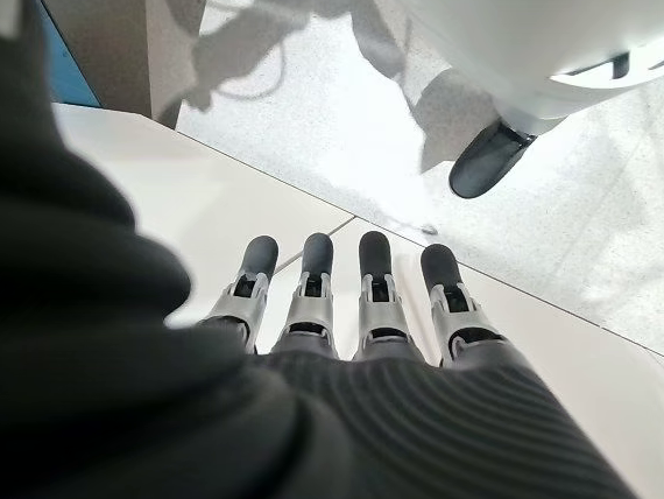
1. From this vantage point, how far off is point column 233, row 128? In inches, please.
I'd say 24.4 inches.
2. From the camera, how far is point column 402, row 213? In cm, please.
57.0 centimeters or so.
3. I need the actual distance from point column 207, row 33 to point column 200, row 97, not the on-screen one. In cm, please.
About 10.4 centimeters, straight-line.
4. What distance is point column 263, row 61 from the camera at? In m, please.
Maybe 0.589 meters.
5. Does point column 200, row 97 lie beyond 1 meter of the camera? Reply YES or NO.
NO
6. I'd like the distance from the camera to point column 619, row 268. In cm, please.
Roughly 51.9 centimeters from the viewpoint.
